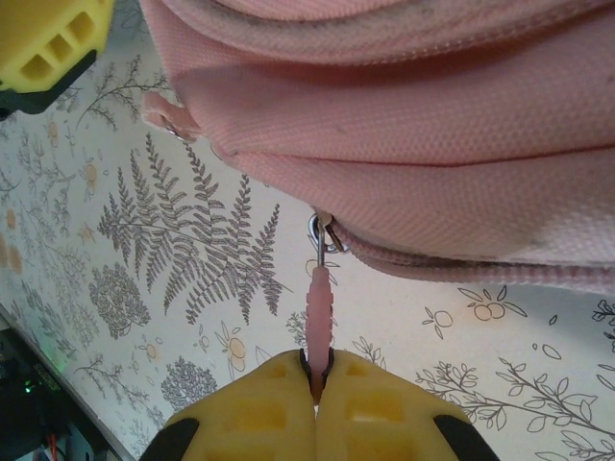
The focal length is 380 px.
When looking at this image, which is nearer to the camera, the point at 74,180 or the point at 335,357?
the point at 335,357

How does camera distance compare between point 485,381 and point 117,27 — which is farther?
point 117,27

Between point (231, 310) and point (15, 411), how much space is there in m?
0.274

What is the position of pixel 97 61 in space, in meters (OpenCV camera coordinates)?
(-0.127, -0.100, 0.221)

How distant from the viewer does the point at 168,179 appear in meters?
0.197

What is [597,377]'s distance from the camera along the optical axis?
10.1cm

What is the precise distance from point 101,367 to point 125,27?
234 millimetres

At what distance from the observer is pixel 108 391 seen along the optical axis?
27.9cm

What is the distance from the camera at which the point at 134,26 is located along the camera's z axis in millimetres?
196

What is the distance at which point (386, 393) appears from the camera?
0.233 ft

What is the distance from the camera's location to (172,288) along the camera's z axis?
21.0cm

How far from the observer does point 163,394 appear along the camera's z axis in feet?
0.764

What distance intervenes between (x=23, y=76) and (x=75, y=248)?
0.174m

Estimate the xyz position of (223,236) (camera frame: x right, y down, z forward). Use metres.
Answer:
(-0.041, 0.003, 0.179)

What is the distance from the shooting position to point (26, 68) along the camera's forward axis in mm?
133

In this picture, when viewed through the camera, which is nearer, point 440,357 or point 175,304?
point 440,357

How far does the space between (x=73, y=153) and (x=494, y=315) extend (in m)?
0.271

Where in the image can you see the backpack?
(404, 125)
